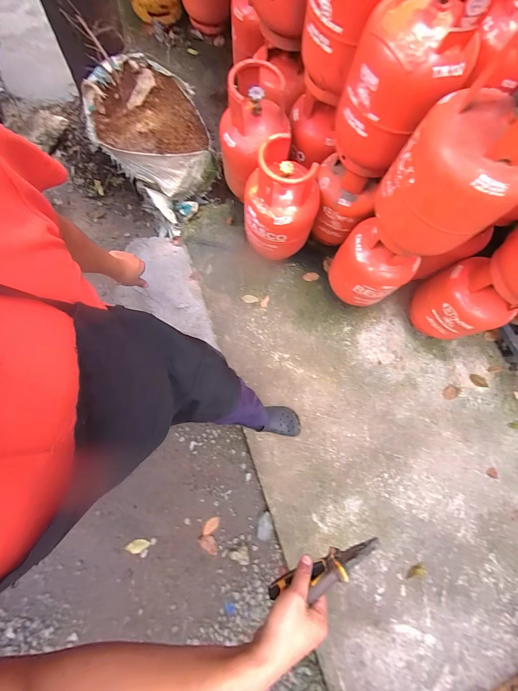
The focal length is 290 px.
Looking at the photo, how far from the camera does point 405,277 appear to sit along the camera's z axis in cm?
106.5

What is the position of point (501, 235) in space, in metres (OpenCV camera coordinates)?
(0.913, -0.418, 1.012)

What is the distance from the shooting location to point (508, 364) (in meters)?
1.371

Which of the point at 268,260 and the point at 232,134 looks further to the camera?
the point at 268,260

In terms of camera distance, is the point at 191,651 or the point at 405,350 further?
the point at 405,350

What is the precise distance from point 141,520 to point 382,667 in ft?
3.556

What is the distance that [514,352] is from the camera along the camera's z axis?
1300mm

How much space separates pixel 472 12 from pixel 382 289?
0.747 meters

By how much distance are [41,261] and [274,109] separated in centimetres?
121.8

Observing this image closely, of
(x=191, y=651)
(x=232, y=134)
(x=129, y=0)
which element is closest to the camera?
(x=191, y=651)

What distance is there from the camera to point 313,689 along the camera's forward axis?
1193 mm

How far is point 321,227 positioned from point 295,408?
2.720ft

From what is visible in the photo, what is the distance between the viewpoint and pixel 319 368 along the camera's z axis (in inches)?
54.19

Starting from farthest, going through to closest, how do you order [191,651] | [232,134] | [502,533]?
[502,533]
[232,134]
[191,651]

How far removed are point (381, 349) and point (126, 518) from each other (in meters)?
1.320

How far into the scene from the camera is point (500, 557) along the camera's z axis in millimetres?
1237

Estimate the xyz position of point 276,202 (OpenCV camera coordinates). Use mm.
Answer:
(76, -572, 1112)

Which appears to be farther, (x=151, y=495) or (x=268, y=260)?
(x=268, y=260)

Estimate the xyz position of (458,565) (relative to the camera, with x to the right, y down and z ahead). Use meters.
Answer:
(0.845, 0.913, 1.243)

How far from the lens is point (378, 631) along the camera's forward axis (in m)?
1.200

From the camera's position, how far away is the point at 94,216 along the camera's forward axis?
1417 mm

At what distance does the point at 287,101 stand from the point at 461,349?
144.3 centimetres

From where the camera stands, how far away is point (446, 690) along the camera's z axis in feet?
3.792
